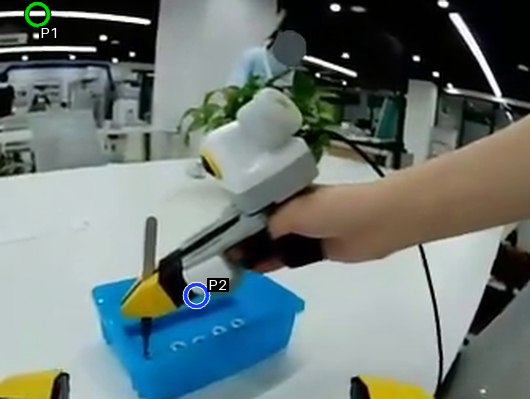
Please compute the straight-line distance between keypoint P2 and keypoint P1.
5306mm.
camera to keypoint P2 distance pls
232mm.
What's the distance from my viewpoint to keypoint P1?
3473mm.
